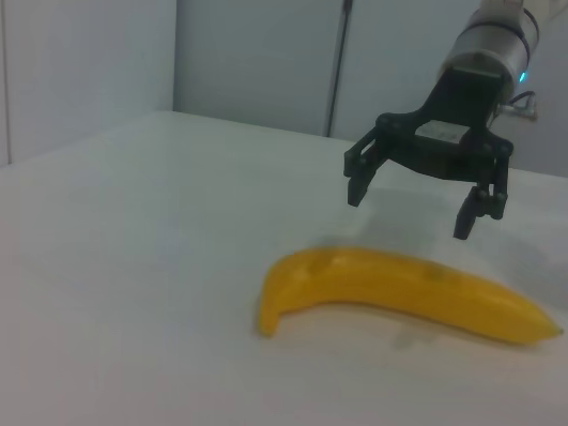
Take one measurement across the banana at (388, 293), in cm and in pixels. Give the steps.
Real span: about 17.4 cm
Edge pixels: (261, 290), (527, 298)
Apparent span = sqrt((527 - 261)^2 + (298 - 290)^2) = 266 px
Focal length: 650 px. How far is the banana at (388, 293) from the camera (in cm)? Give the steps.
Distance from the camera = focal length * real span / apparent span = 650 * 17.4 / 266 = 42.5 cm
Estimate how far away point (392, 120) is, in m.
0.477
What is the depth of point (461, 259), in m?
0.549
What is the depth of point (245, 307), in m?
0.443
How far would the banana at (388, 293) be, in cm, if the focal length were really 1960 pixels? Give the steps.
Distance from the camera = focal length * real span / apparent span = 1960 * 17.4 / 266 = 128.2 cm
